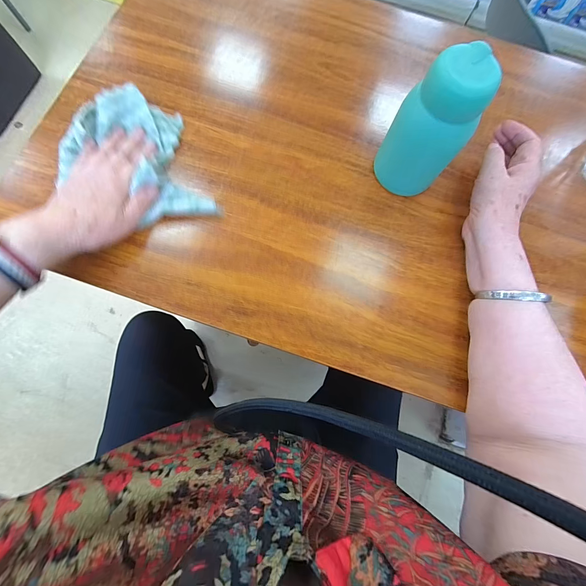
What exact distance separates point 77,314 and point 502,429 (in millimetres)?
1191

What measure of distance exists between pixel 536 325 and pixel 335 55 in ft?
1.379

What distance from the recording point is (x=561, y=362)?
0.820 ft

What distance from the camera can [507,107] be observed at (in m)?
0.394

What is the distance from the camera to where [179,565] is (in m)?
0.154

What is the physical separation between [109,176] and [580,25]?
198.1 cm

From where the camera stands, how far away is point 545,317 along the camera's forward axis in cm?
26.1

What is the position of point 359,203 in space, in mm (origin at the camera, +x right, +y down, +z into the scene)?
(82, -109, 347)

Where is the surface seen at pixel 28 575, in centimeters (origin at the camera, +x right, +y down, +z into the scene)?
(-13.3, 14.2, 14.3)

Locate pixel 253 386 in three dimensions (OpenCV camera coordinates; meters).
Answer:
(-0.136, 0.321, 0.980)

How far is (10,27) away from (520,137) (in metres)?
1.967

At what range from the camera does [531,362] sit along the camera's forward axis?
0.835 ft

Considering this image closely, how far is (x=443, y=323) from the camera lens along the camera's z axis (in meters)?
0.319

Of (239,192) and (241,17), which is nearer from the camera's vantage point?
(239,192)

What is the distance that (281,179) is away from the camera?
0.348 metres

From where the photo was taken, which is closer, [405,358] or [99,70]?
[405,358]

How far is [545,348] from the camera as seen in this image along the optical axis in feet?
0.835

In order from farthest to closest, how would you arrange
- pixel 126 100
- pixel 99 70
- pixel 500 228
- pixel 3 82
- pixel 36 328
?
pixel 3 82, pixel 36 328, pixel 99 70, pixel 126 100, pixel 500 228

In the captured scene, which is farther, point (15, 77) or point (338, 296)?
point (15, 77)

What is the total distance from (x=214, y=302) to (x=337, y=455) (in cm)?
20.4

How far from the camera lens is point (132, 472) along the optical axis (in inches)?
7.71

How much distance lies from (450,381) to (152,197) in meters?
0.383

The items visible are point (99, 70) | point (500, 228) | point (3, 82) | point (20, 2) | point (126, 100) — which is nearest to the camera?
point (500, 228)
